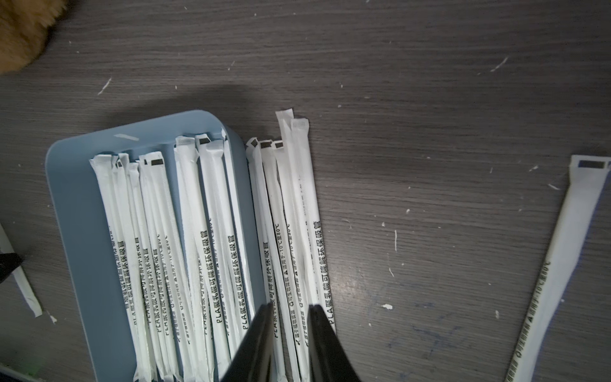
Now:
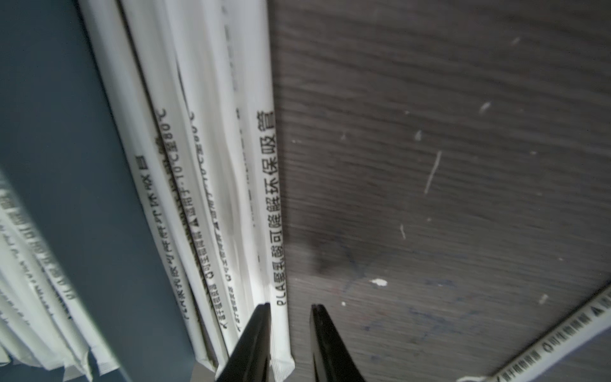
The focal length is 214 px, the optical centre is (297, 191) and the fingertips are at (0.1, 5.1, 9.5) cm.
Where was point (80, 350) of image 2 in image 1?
[211, 365]
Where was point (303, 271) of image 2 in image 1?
[343, 301]
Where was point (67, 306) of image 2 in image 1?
[213, 330]
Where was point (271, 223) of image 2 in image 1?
[322, 270]
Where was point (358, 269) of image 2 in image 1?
[373, 298]
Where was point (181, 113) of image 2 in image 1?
[283, 223]
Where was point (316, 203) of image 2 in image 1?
[343, 259]
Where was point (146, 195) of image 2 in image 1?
[265, 260]
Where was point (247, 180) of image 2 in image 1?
[310, 250]
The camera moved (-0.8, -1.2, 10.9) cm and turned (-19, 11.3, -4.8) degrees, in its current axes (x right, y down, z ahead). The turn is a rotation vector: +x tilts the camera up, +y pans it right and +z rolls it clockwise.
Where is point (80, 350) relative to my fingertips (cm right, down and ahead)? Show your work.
Match in image 1: (211, 365)
Lens distortion: small
Corrected for the turn = (211, 365) rotated by (19, -11.3, 4.8) degrees = (168, 272)
Shift in x = 168 - 80 = 88 px
Pixels from centre = 168 - 297 = -129 px
Depth = (focal length * move right - pixels from centre * move ahead) / shift = (214 * (-0.8) - (-129) * 10.9) / 88 = (-171.2 - (-1406.1)) / 88 = 1234.9 / 88 = 14.0 cm
Right of the camera ~ -14.2 cm
Down from the camera ~ 9.7 cm
Offset = (right, down, depth) - fingertips = (-14.2, 9.7, 14.0) - (0.1, 5.1, 9.5) = (-14.3, 4.6, 4.5) cm
Between the fingers? no
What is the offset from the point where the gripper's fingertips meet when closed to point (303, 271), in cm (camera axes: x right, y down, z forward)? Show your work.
Match in image 1: (343, 301)
Lens distortion: small, but non-square pixels can throw off triangulation
Depth by eye ~ 10.8 cm
Right of the camera ~ 0.3 cm
Down from the camera ~ 3.8 cm
Offset = (right, down, depth) - fingertips = (0.3, 3.8, 10.8) - (0.1, 5.1, 9.5) = (0.2, -1.3, 1.3) cm
Between the fingers? no
